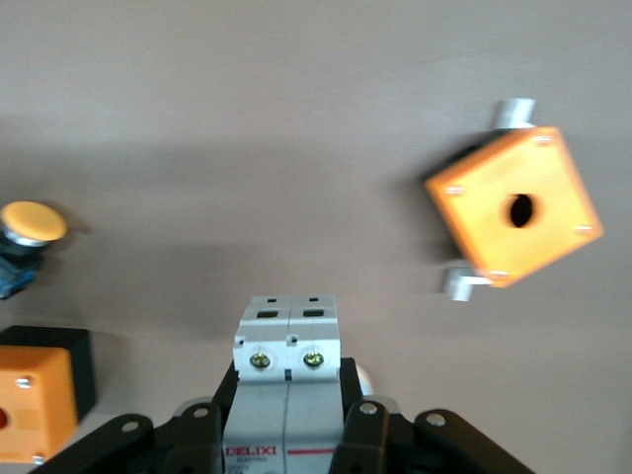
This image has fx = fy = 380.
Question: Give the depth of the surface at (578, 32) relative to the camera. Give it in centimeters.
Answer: Roughly 26.4 centimeters.

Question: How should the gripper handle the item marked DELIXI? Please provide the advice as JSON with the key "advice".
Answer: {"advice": "Hold it firmly by its sides with moderate force, avoid pressing on the screw terminals, and set it down gently."}

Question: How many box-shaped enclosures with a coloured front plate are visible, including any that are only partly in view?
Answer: Two enclosures.

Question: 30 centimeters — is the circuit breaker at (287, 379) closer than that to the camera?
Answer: Yes.

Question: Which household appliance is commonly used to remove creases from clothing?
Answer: A clothes iron.

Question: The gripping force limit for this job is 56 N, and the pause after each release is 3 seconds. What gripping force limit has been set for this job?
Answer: 56 N.

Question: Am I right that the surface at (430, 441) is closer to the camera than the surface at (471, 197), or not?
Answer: Yes.

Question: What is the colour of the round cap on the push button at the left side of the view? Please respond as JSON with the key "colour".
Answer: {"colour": "yellow-orange"}

